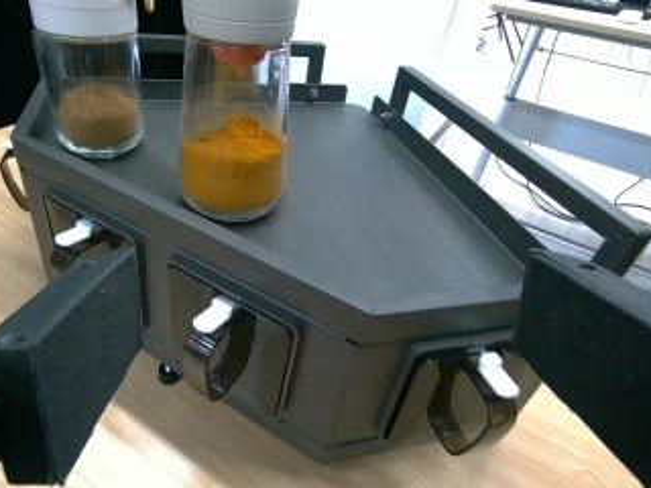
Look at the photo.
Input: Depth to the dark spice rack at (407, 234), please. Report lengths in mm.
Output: 282
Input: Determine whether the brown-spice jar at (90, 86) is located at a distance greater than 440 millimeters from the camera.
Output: Nope.
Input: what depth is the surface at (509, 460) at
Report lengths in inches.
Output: 12.4
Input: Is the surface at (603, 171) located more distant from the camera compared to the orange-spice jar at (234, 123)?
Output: Yep.
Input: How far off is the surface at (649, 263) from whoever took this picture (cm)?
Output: 167.4
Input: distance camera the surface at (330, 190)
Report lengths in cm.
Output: 31.1
